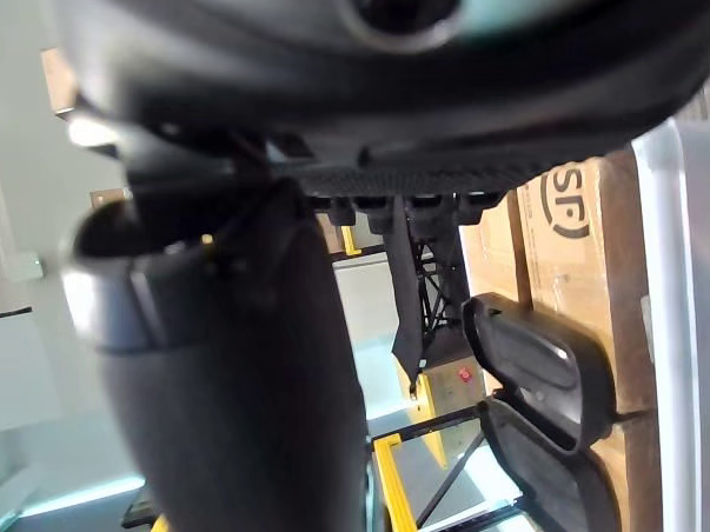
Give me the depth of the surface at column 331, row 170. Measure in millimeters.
Its depth is about 66 millimeters.
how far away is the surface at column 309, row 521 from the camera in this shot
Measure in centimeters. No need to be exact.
7 centimeters, roughly.
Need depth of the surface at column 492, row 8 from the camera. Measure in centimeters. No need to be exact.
4 centimeters, roughly.
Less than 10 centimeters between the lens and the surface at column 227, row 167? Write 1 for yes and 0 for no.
1
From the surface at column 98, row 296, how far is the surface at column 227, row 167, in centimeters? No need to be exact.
Approximately 3 centimeters.
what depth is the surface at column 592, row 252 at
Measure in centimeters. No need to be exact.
The depth is 37 centimeters.
